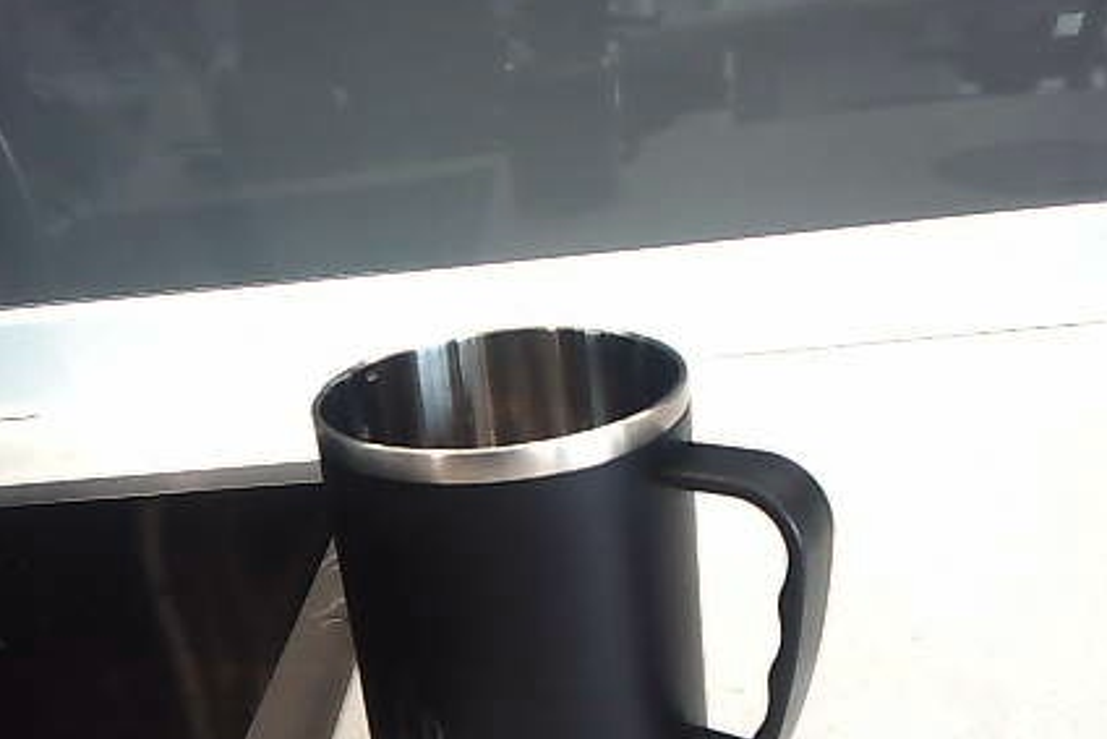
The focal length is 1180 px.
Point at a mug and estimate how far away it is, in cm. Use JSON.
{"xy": [507, 628], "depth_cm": 24.1}
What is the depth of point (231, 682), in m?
0.52
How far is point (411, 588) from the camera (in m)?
0.24
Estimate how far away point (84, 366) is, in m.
0.63
